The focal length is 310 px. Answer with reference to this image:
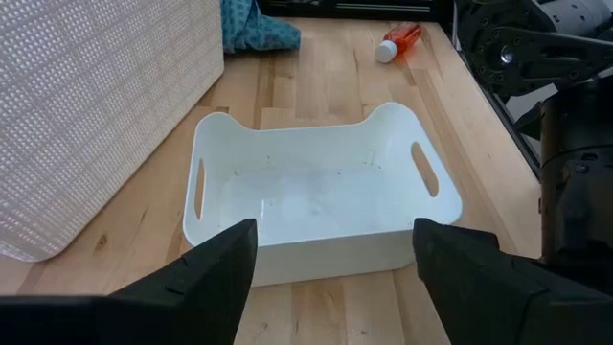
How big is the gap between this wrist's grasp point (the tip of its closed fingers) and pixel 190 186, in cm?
15.2

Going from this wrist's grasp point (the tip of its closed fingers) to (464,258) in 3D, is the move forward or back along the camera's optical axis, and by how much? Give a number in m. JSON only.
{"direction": "back", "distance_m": 0.033}

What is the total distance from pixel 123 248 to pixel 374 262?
22.1 centimetres

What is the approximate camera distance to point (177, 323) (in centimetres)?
5.5

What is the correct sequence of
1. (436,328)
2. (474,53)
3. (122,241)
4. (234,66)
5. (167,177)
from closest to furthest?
(474,53), (436,328), (122,241), (167,177), (234,66)

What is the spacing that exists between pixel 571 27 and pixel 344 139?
0.189 meters

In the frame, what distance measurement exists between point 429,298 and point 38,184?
31.6 cm

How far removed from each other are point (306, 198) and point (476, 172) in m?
0.198

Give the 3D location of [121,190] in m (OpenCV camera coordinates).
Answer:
(-0.193, 0.015, 0.317)

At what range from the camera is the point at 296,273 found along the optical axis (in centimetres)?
24.1

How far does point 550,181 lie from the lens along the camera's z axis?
0.181 metres

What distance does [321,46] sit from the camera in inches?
20.73

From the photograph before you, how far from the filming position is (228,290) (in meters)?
0.079

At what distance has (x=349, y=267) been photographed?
0.812 feet

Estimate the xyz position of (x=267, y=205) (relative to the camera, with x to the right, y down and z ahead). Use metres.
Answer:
(-0.041, 0.030, 0.309)

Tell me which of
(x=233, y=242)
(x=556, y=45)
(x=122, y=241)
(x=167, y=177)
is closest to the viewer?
(x=233, y=242)

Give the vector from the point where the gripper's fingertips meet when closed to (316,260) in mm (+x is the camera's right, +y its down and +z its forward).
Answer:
(-5, 42, 114)

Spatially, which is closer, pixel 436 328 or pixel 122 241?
pixel 436 328

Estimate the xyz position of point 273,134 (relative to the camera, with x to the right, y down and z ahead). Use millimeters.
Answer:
(-35, -40, 303)

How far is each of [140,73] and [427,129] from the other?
33.1 cm

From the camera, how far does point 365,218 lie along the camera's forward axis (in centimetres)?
30.4

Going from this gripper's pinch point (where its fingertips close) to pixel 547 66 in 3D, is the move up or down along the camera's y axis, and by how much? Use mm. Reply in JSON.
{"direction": "up", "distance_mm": 83}

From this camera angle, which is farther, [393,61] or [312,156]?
[393,61]

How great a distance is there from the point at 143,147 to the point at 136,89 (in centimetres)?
6.4

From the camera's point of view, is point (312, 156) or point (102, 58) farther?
point (312, 156)

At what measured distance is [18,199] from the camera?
0.707 ft

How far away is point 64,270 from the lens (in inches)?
10.27
